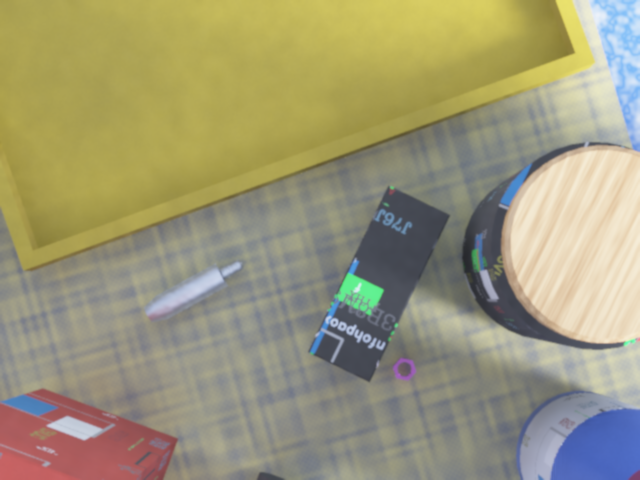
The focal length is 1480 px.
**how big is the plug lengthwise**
Around 5.0 cm long.

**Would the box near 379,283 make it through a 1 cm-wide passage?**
No

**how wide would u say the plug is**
That'd be about 1.2 cm.

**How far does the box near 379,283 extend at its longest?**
close to 7.8 cm

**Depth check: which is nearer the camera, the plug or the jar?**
The jar, I think.

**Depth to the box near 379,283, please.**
Maybe 62.6 cm.

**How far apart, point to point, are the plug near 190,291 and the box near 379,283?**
About 10.7 cm apart.

